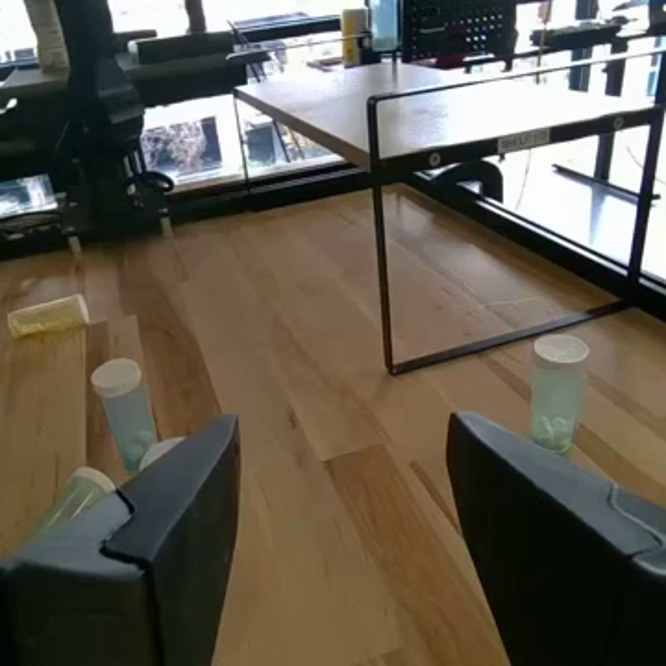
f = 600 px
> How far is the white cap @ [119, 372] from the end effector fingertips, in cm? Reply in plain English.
Measured at the fingertips, my distance to the white cap @ [119, 372] is 25.1 cm.
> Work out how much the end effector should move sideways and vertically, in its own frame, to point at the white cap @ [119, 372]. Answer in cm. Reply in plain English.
The sideways and vertical offset from the gripper's axis to the white cap @ [119, 372] is 11.1 cm left and 8.2 cm down.
